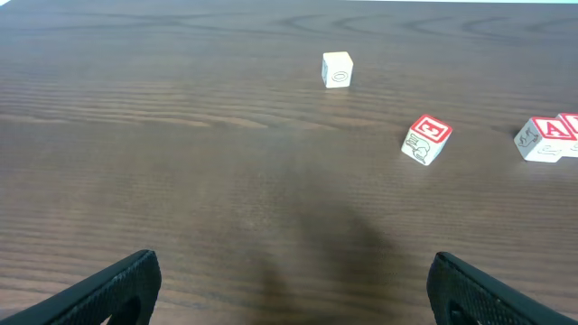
### gripper has to go right for the red-edged block seen at [428, 126]?
yes

### Project the fingertip-to-red-edged block seen at [428, 126] vector onto the approach axis: how long is it?
18.8 cm

